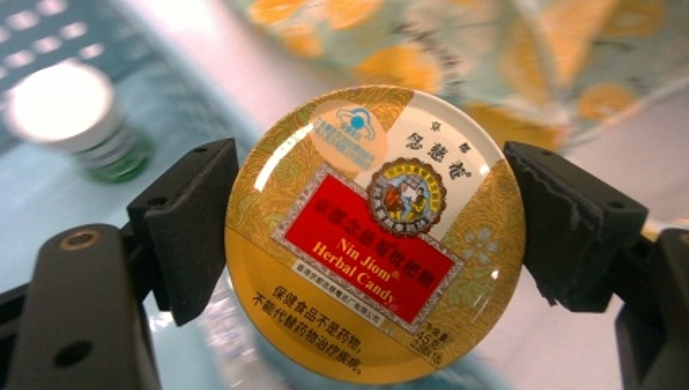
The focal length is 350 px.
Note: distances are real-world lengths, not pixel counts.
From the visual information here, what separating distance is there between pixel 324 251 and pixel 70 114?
152mm

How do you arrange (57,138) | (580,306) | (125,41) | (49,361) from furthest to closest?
(125,41) > (57,138) > (580,306) > (49,361)

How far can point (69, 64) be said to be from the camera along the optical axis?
0.201 metres

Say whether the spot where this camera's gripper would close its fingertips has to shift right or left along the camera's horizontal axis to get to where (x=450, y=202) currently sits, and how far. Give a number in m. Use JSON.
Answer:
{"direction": "right", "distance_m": 0.017}

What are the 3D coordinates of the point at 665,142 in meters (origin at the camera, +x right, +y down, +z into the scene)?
(0.230, -0.038, 0.251)

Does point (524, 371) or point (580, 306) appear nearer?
point (580, 306)

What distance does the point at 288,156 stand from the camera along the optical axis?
0.239ft

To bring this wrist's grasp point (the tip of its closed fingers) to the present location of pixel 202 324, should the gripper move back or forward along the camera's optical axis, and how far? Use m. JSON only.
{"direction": "forward", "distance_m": 0.075}

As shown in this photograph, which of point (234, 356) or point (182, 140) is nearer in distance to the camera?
point (234, 356)

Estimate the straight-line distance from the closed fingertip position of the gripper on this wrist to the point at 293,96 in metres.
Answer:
0.145

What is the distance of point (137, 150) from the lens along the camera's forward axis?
0.644 feet

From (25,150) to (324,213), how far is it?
0.742 ft

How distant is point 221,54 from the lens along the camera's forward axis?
239mm

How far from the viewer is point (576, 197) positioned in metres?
0.067

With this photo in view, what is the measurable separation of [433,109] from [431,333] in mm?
47

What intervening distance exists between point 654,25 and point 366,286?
331 millimetres

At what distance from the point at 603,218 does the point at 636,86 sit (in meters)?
0.262

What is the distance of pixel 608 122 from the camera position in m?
0.250

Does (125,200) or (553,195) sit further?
(125,200)

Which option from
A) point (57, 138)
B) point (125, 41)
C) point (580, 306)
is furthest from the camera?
point (125, 41)

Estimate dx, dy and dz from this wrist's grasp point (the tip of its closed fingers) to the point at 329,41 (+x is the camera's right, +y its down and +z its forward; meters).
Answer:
(-0.015, -0.093, 0.115)

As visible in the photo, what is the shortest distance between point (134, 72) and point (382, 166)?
22.2 cm

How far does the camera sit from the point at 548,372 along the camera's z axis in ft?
0.648

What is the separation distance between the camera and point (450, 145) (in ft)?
0.240

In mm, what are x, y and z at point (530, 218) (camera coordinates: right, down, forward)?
(42, 5, 79)

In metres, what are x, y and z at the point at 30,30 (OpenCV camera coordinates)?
(-0.159, -0.084, 0.177)

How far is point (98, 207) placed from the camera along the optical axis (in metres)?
0.197
